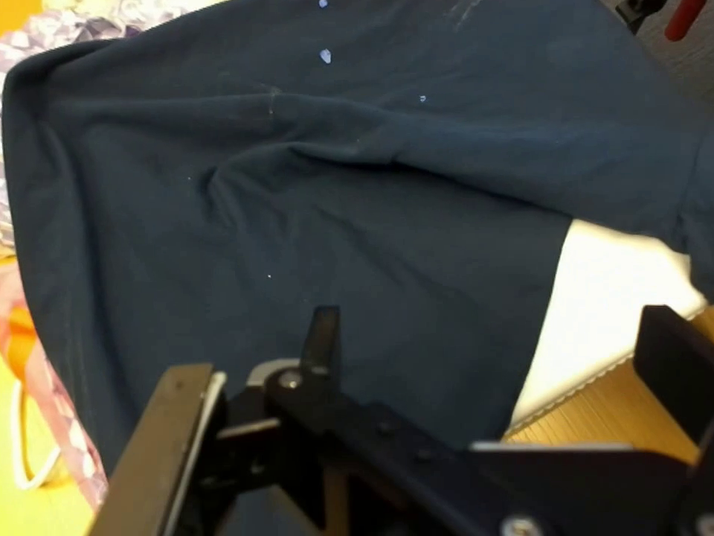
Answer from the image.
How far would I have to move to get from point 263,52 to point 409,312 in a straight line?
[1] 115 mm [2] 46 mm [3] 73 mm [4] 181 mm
4
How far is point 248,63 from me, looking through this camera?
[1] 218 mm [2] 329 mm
2
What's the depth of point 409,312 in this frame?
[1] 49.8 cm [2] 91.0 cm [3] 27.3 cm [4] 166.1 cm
3
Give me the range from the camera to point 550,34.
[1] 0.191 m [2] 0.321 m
2
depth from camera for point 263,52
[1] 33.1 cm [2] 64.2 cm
1
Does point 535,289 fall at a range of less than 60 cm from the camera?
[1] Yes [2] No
1
